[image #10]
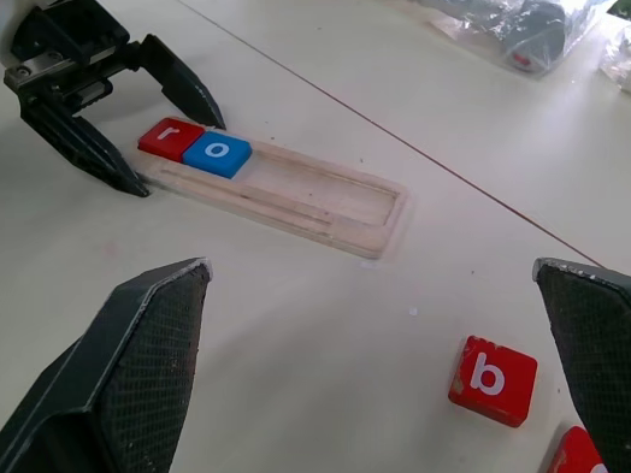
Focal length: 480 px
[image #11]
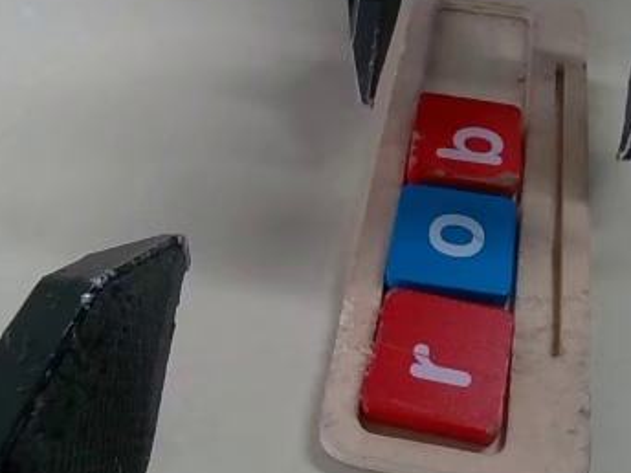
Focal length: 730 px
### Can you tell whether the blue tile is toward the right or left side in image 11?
Right

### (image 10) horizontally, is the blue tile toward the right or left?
Left

